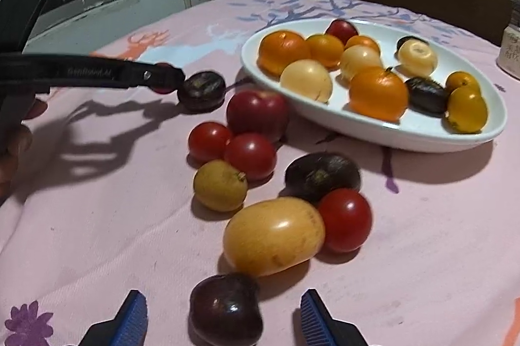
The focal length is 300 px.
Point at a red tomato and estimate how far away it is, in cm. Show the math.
Location: (344, 210)
Opposite edges: (340, 188), (352, 251)
Span in the image = sqrt((352 - 340)^2 + (251 - 188)^2) = 64 px
True span ≈ 2.9 cm
Depth = focal length * true span / span in the image = 300 * 2.9 / 64 = 13.6 cm
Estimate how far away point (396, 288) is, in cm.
12.5
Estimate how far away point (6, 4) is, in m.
0.10
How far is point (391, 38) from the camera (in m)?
0.28
